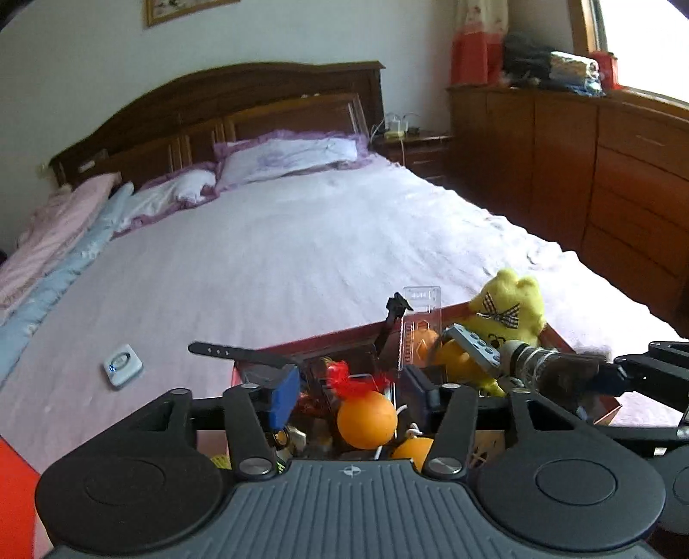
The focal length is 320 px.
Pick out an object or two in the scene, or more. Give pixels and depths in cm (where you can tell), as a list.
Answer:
- long brown cabinet (603, 171): 90.2 cm
- window (646, 43)

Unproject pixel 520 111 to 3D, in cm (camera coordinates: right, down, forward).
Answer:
(81.5, -89.6, 122.4)

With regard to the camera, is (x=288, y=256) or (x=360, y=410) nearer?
(x=360, y=410)

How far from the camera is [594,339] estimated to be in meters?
0.330

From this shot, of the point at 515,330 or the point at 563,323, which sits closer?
the point at 515,330

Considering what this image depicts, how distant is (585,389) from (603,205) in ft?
4.089

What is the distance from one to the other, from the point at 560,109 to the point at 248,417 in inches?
60.37

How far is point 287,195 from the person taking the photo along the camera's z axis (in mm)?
1046

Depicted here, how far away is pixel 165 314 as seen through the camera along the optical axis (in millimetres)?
511

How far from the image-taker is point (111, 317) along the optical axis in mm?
532

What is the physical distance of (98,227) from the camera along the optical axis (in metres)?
1.024

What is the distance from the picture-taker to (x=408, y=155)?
1.529 m

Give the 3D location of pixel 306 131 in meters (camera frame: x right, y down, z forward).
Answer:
(-0.241, -0.860, 1.521)

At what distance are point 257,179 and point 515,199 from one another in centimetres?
127.1

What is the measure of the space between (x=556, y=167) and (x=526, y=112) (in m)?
0.313

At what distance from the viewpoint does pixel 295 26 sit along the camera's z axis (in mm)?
1311

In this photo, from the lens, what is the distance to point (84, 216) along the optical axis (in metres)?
0.975

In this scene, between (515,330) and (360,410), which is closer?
(360,410)
